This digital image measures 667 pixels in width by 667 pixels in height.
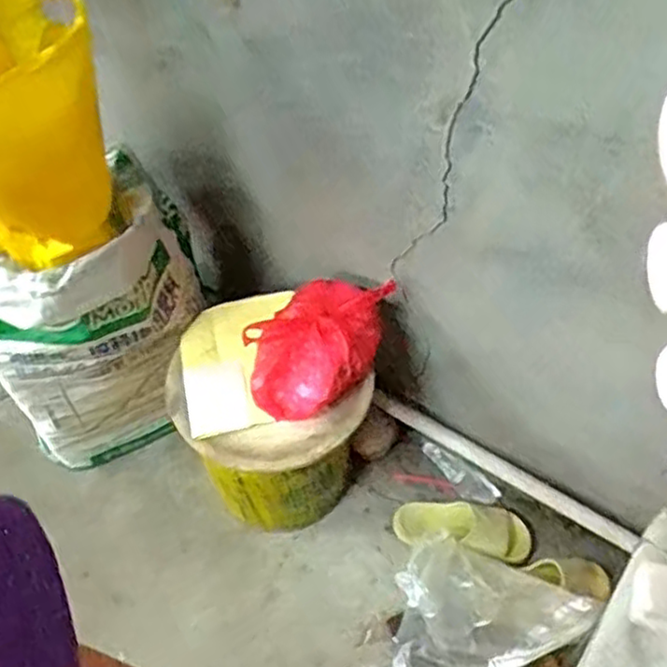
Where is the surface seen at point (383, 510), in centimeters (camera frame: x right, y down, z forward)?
(9.0, 32.1, 130.9)

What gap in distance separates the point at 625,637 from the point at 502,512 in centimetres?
58.3

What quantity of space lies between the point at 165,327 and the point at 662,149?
0.728m

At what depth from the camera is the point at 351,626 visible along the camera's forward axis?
120.0 cm

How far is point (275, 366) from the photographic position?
102.0 cm

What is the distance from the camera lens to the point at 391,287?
106.7 centimetres

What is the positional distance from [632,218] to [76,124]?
2.173 feet

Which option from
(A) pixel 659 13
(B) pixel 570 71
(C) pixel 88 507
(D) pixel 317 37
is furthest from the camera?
(C) pixel 88 507

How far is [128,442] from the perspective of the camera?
137.1 centimetres

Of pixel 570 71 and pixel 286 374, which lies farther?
pixel 286 374

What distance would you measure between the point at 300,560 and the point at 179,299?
20.08 inches

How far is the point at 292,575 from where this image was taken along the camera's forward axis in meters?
1.264

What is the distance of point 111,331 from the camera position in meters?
1.037

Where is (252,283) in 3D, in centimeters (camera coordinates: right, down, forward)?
(-14.6, -9.0, 130.2)

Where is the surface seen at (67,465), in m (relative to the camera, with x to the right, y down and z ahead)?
(-0.507, 0.252, 1.366)

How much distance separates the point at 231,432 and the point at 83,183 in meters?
0.393

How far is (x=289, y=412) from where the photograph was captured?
1.031 m

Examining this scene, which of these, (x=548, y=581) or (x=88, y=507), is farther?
(x=88, y=507)

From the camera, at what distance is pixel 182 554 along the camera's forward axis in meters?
1.299

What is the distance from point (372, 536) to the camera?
1.285 meters

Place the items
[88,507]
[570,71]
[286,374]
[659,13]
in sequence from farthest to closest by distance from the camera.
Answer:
1. [88,507]
2. [286,374]
3. [570,71]
4. [659,13]

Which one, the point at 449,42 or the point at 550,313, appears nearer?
the point at 449,42

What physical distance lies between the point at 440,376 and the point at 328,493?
0.905 ft
